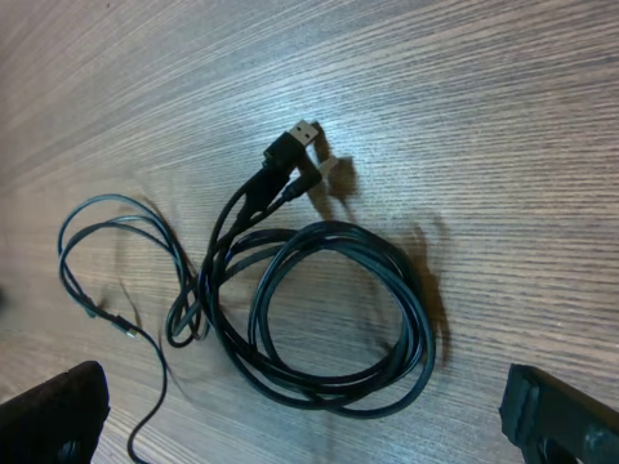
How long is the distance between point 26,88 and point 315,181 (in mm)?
443

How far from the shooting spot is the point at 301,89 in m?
0.229

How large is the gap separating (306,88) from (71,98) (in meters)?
0.297

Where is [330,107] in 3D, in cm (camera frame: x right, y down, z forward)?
(1.1, -6.5, 21.8)

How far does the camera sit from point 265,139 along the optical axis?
24.9 cm

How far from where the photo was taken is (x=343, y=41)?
0.687ft

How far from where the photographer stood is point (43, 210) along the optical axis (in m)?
0.479

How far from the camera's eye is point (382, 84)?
0.650 feet

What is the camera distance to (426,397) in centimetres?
19.8

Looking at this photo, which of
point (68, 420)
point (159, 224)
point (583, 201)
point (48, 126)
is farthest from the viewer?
point (48, 126)

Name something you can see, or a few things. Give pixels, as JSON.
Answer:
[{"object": "ring", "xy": [342, 309]}]

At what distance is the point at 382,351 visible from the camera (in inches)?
8.31

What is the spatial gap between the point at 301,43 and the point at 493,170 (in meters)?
0.125

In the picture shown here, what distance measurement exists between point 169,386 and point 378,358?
0.675ft

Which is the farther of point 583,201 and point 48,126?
point 48,126

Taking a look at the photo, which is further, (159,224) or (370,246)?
(159,224)

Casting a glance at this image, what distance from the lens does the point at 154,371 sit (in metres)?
0.353

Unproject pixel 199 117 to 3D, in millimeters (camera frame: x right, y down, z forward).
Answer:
(-75, -78, 286)
